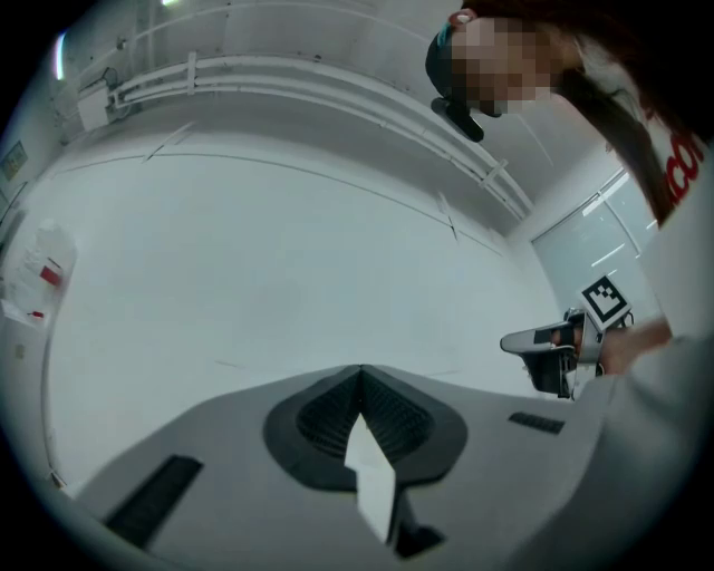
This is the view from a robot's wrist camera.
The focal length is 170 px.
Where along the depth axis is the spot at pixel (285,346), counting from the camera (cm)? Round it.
49 centimeters
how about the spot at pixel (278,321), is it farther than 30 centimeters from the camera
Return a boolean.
true
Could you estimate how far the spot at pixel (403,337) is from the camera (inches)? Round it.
25 inches
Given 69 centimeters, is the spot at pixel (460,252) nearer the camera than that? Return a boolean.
false
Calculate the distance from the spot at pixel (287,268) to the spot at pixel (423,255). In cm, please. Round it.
71 centimeters
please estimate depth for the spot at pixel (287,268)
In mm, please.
601 millimeters
